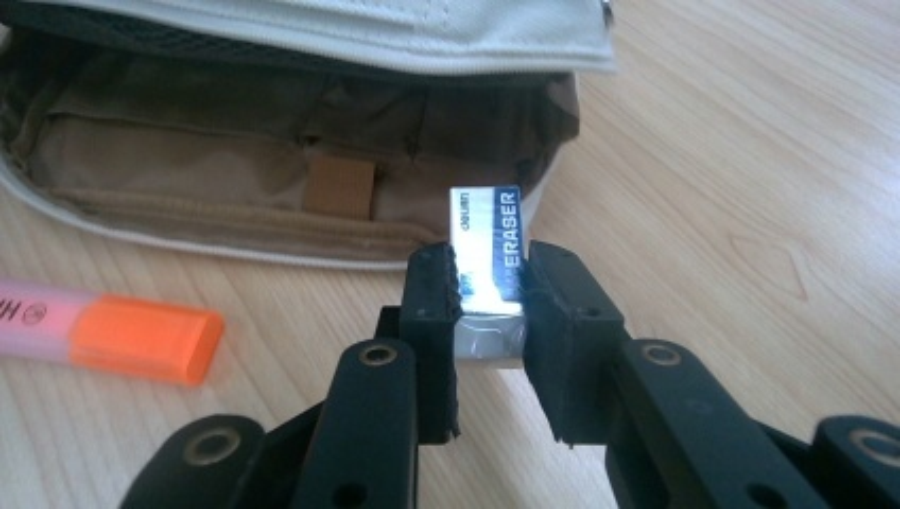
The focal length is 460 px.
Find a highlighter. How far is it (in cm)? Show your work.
Position in the image: (124, 334)
Edges: (100, 368), (113, 295)
Span in the image = √((113 - 100)² + (368 - 295)²) = 74 px
Physical span ≈ 2.3 cm
Depth = focal length · physical span / span in the image = 460 · 2.3 / 74 = 14.3 cm
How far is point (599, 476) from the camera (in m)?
0.133
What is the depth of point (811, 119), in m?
0.192
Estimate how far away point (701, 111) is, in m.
0.195
